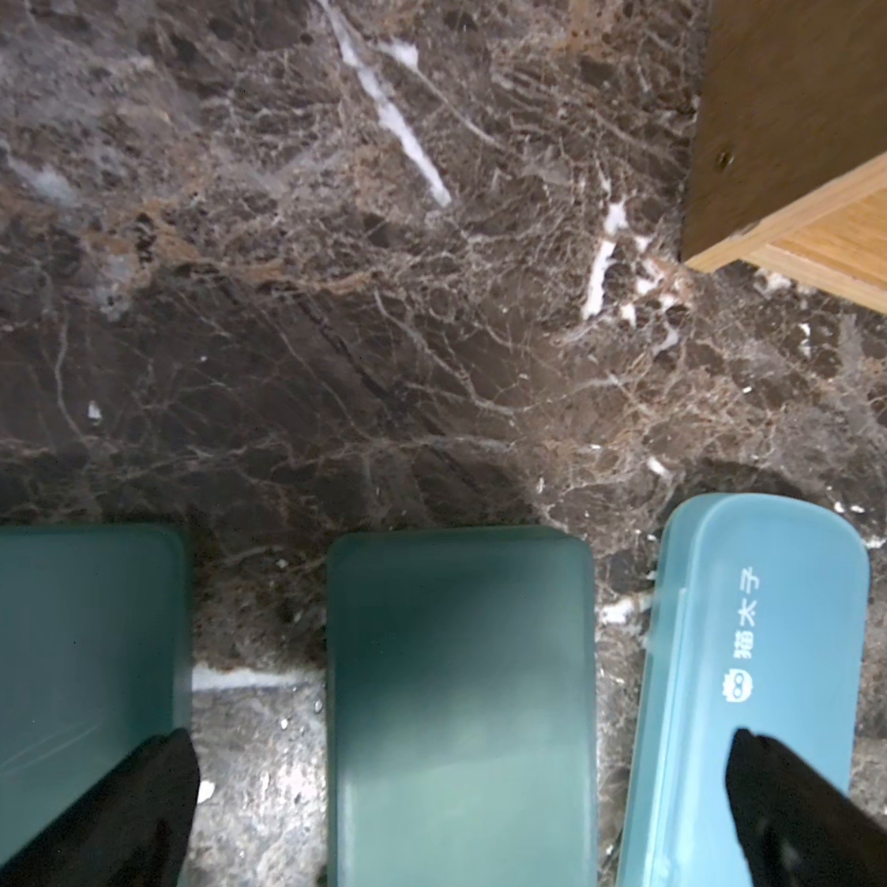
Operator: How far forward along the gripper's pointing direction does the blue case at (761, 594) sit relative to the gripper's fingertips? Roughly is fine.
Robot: 0.07m
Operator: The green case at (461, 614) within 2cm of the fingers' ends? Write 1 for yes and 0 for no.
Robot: 0
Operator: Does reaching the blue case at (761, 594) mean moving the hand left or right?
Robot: right
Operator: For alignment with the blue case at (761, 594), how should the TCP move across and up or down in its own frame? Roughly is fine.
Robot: right 0.09m and down 0.02m
